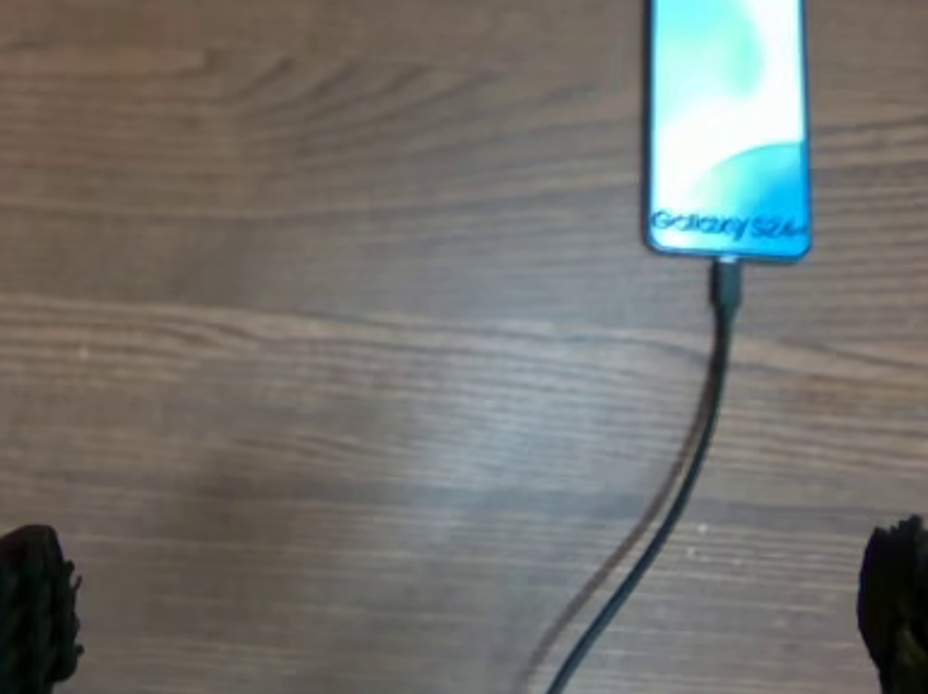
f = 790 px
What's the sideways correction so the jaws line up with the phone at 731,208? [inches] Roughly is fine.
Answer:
Roughly 5 inches right.
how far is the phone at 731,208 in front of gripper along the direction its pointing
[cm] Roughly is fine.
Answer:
Something like 27 centimeters.
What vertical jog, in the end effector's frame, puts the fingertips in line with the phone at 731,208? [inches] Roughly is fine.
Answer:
Move 2 inches down.
